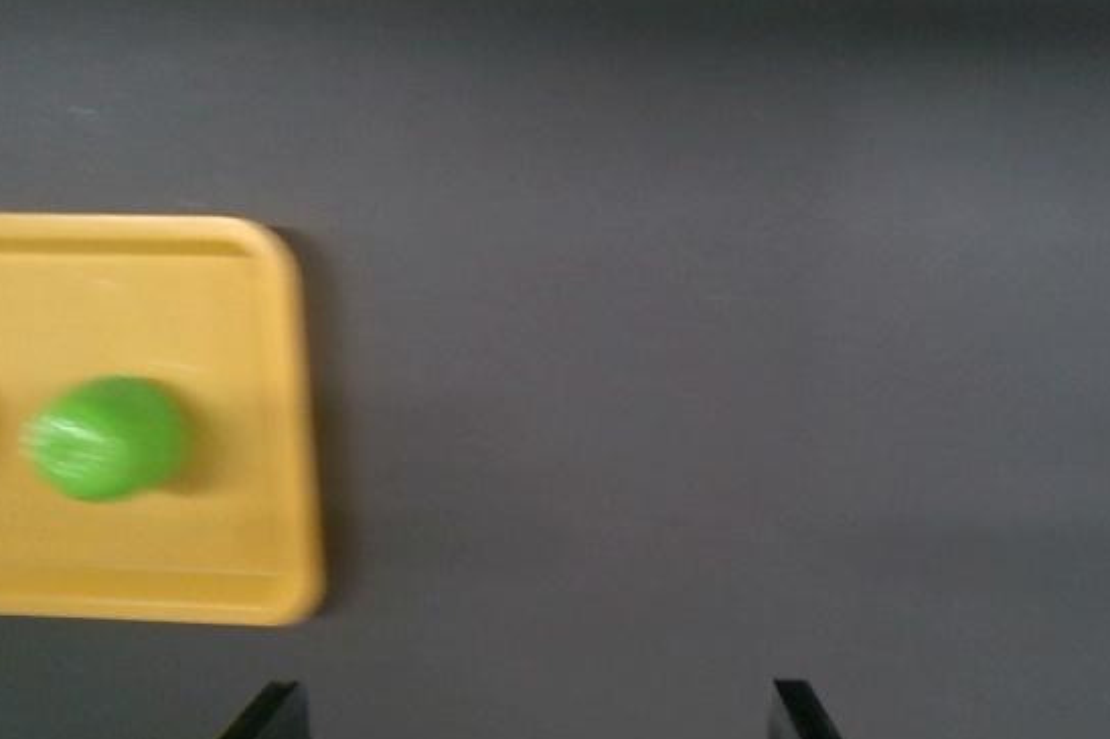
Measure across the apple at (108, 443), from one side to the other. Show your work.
True span: about 7.3 cm
Opposite edges: (88, 384), (126, 497)
Span in the image = sqrt((126 - 88)^2 + (497 - 384)^2) = 119 px
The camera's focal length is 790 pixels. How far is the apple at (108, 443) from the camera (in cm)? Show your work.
Depth = focal length * true span / span in the image = 790 * 7.3 / 119 = 48.5 cm
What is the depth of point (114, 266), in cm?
49.1
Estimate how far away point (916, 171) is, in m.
0.455
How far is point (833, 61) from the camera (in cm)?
44.2
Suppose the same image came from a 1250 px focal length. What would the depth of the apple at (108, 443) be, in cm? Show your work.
Depth = focal length * true span / span in the image = 1250 * 7.3 / 119 = 76.7 cm
